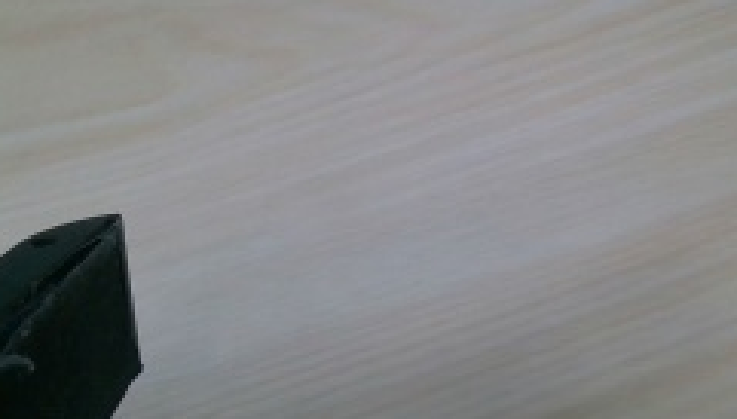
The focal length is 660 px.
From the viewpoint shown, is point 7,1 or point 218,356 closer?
point 218,356

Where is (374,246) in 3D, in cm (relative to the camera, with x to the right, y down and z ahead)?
(0.1, 0.8, 14.1)

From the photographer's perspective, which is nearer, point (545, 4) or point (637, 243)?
point (637, 243)

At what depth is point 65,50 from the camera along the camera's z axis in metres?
0.162

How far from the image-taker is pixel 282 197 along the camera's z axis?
0.475ft

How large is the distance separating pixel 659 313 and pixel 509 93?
2.49 inches

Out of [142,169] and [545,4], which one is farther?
[545,4]

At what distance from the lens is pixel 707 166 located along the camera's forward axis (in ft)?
0.515

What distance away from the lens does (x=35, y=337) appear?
0.069m

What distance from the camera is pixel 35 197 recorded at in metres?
0.143

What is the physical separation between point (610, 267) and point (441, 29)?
0.075 meters

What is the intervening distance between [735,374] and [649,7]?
105mm

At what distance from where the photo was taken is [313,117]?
15.6 cm

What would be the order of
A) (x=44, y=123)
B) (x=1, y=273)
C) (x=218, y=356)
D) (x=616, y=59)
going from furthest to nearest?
(x=616, y=59) > (x=44, y=123) > (x=218, y=356) > (x=1, y=273)

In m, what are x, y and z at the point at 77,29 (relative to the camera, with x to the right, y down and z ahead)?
(-0.072, -0.045, 0.166)

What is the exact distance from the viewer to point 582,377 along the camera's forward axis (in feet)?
0.423

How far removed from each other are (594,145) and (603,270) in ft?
0.109

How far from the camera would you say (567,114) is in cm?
16.2

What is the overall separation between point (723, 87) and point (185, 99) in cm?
13.8

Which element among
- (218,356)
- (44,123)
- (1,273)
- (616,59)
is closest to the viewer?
(1,273)

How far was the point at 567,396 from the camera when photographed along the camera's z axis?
0.417ft

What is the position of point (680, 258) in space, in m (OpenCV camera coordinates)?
(0.069, 0.011, 0.144)
